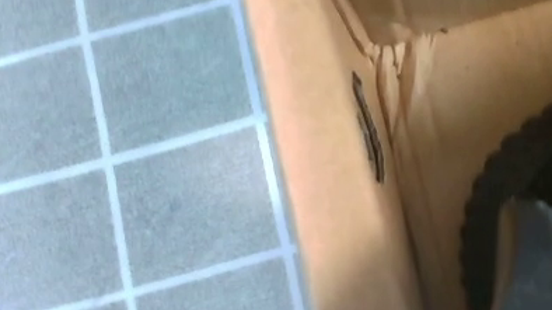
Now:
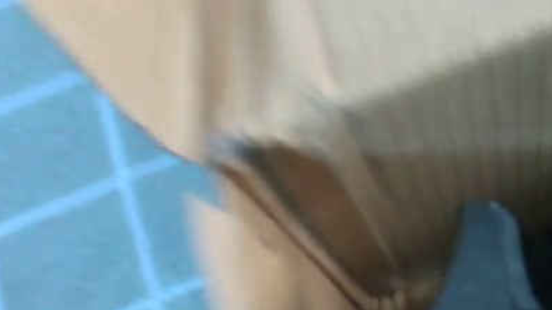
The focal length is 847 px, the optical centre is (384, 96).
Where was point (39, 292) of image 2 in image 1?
out of view
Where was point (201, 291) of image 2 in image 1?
out of view
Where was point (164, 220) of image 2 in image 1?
out of view
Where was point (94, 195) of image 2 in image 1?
out of view
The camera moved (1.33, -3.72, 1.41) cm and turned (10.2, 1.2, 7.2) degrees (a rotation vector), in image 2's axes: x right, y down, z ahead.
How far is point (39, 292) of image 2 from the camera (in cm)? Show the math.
Same point in image 1: out of view, so can't triangulate
Estimated depth ≈ 26.0 cm
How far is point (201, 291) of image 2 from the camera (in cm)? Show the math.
Same point in image 1: out of view, so can't triangulate
Estimated depth ≈ 25.2 cm
